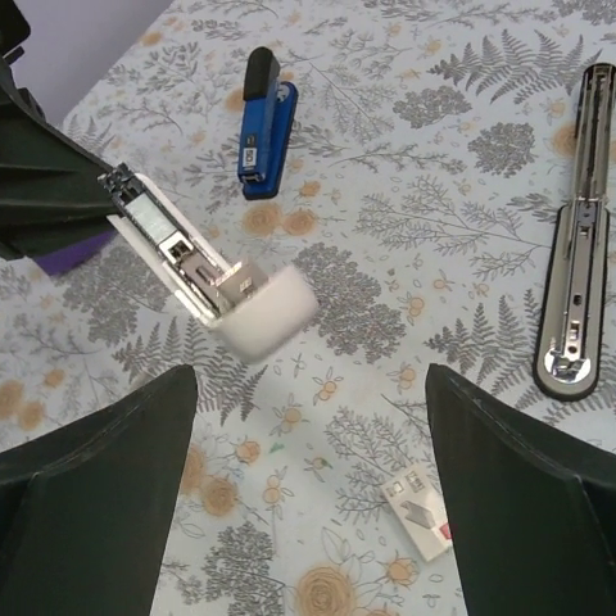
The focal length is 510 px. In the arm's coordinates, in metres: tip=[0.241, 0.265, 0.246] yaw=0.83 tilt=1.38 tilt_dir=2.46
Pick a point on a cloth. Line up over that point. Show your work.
Cloth: at (426, 182)
Where the gripper would land: (310, 378)
Error right in the picture ≈ 0.037 m
Error up in the picture ≈ 0.265 m
Picture right, in the arm's axes = (cos(yaw), sin(yaw)) = (cos(0.83), sin(0.83)) = (0.675, 0.738)
Picture up, in the arm's axes = (-sin(yaw), cos(yaw)) = (-0.738, 0.675)
Move = error right × picture right + error up × picture up = 0.037 × (0.675, 0.738) + 0.265 × (-0.738, 0.675) = (-0.171, 0.206) m
Goal = tip + move = (0.241, 0.265) + (-0.171, 0.206) = (0.070, 0.471) m
Length of the move = √((-0.171)² + 0.206²) = 0.268 m
Lined up before moving (within 0.02 m)? 0.268 ≥ 0.02, so no
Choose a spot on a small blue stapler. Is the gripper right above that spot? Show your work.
Small blue stapler: at (270, 96)
Where the gripper would land: (310, 378)
Error right in the picture ≈ -0.099 m
Error up in the picture ≈ 0.373 m
Picture right, in the arm's axes = (cos(yaw), sin(yaw)) = (cos(0.83), sin(0.83)) = (0.675, 0.738)
Picture up, in the arm's axes = (-sin(yaw), cos(yaw)) = (-0.738, 0.675)
Move = error right × picture right + error up × picture up = -0.099 × (0.675, 0.738) + 0.373 × (-0.738, 0.675) = (-0.342, 0.179) m
Goal = tip + move = (0.241, 0.265) + (-0.342, 0.179) = (-0.101, 0.444) m
Length of the move = √((-0.342)² + 0.179²) = 0.386 m
Lined up (within 0.02 m)? 0.386 ≥ 0.02, so no
